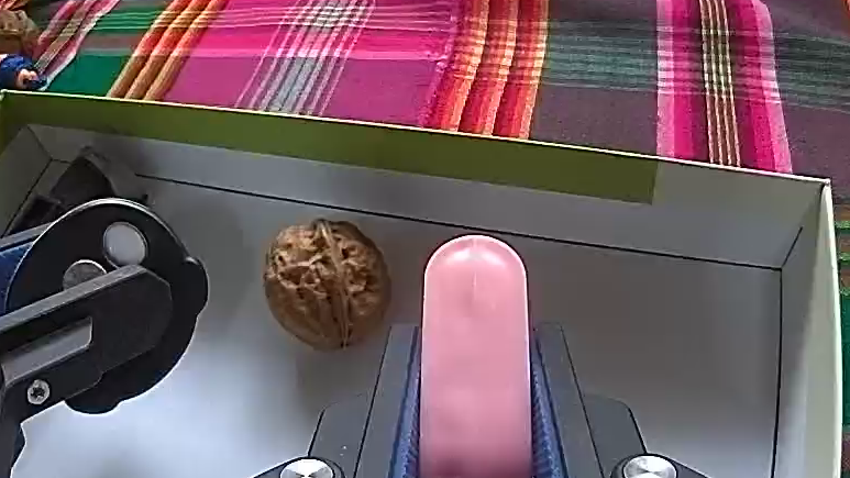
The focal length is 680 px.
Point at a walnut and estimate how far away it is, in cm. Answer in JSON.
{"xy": [328, 289], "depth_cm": 14.2}
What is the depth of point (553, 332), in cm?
11.5
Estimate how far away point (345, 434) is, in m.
0.088
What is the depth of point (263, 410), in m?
0.148
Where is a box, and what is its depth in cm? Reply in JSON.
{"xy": [688, 284], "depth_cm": 15.4}
